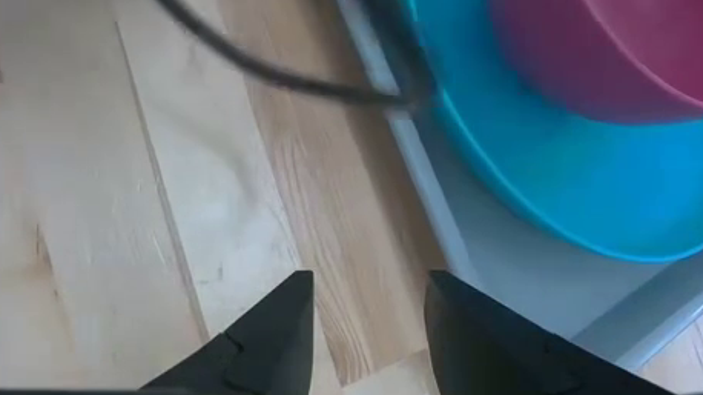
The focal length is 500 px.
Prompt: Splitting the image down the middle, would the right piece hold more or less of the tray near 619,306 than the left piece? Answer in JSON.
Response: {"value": "more"}

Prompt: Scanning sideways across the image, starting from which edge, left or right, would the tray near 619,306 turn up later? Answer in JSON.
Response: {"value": "left"}

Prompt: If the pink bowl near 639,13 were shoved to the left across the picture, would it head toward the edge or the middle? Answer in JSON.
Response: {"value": "the middle"}

